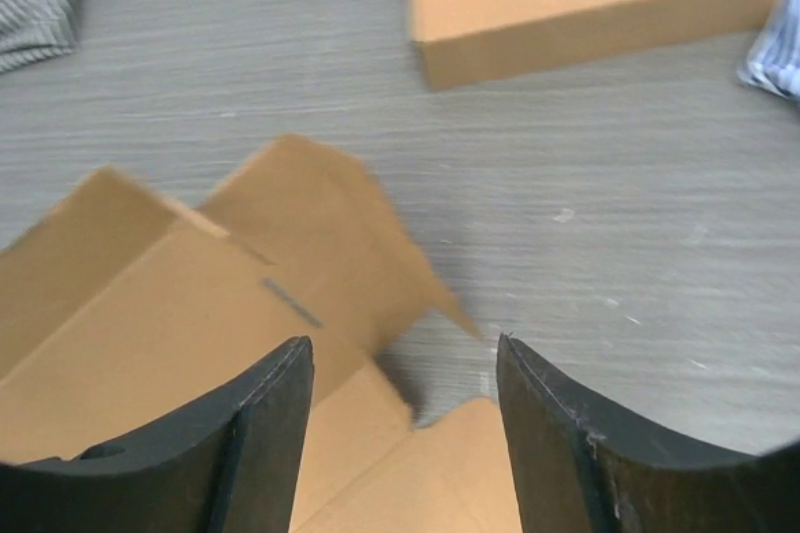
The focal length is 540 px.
The cardboard at [494, 12]: nearer than 19 centimetres to the end effector's fingertips? Answer yes or no.
No
